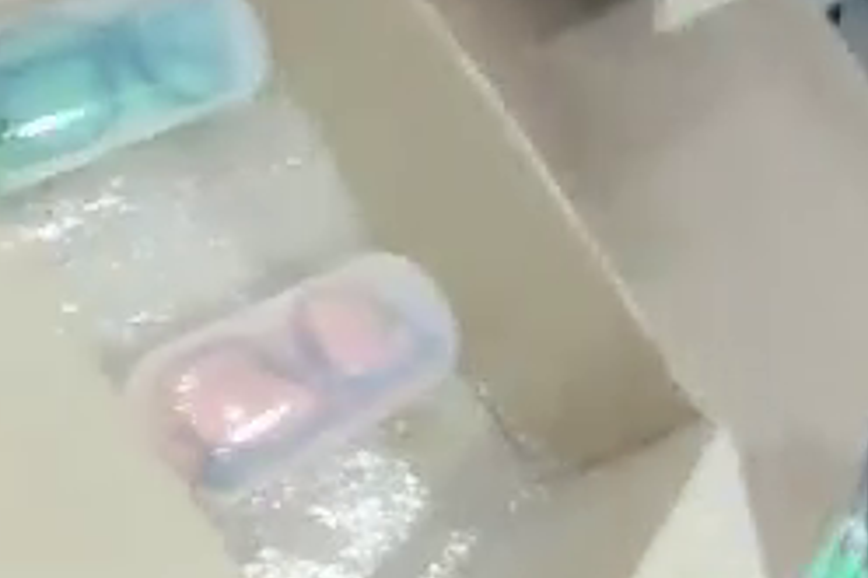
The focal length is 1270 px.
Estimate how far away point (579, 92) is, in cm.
74.1
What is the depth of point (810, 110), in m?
0.99
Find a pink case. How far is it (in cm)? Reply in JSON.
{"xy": [285, 376], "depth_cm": 49.5}
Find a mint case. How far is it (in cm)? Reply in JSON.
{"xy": [96, 82], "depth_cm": 46.0}
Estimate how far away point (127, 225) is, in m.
0.48
